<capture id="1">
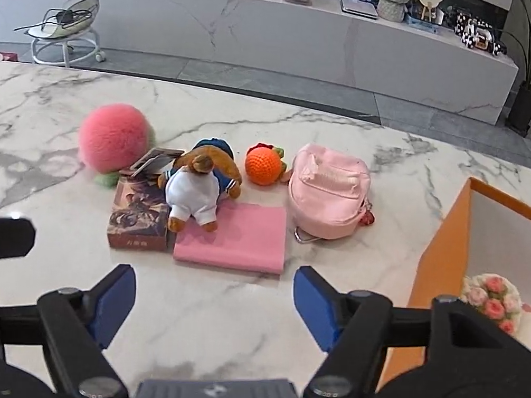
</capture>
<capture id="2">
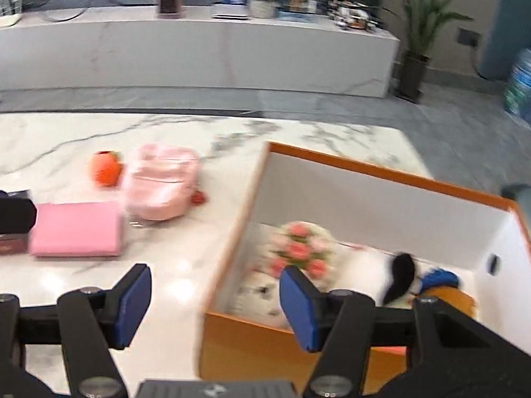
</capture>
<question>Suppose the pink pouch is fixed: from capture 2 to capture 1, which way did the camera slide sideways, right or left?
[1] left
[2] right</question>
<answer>[1] left</answer>
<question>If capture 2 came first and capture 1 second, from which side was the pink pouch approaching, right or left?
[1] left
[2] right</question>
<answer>[1] left</answer>
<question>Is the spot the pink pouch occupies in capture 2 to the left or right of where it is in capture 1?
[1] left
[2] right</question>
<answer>[1] left</answer>
